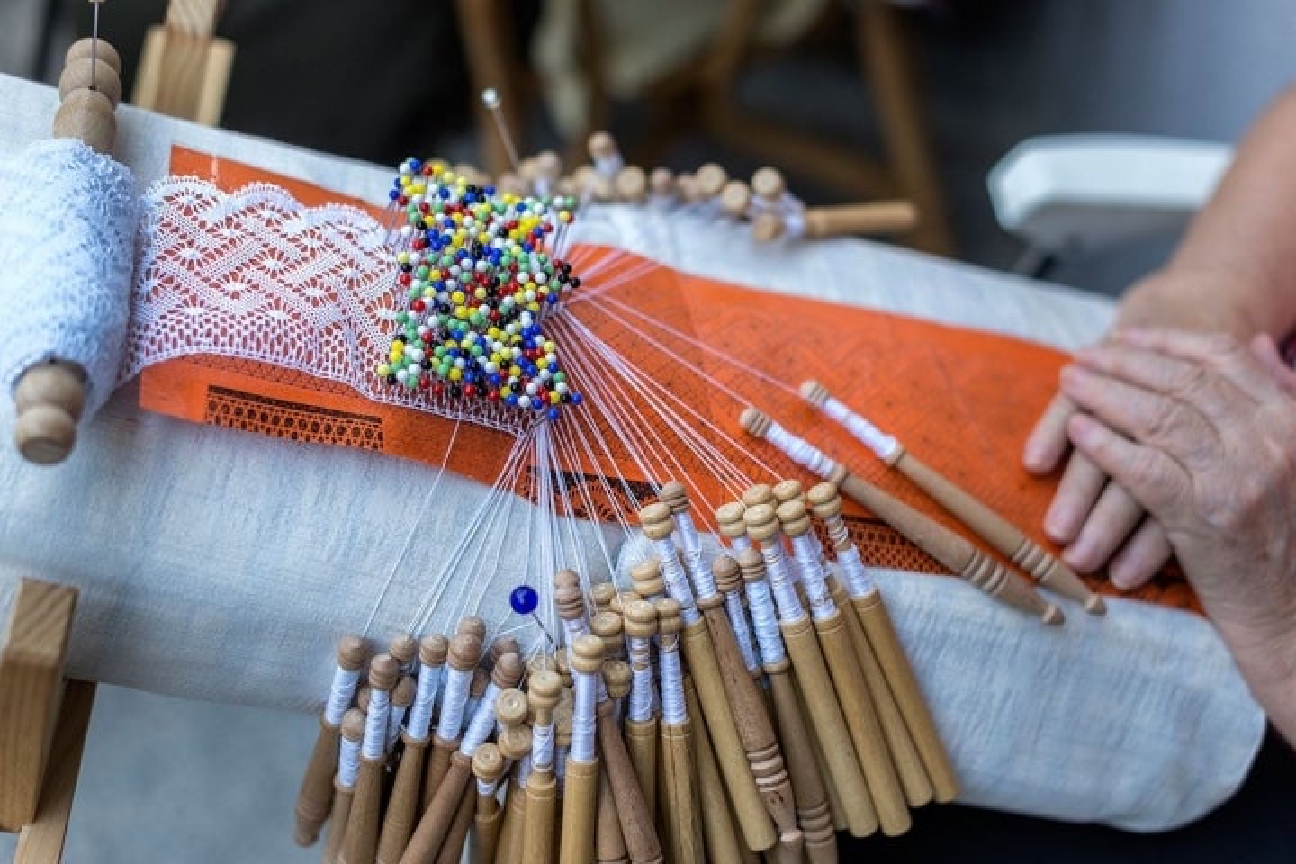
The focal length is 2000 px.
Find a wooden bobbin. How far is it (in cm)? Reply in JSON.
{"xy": [837, 684], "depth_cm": 61.5}
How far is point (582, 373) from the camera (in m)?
0.627
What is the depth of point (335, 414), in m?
0.582
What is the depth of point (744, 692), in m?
0.602
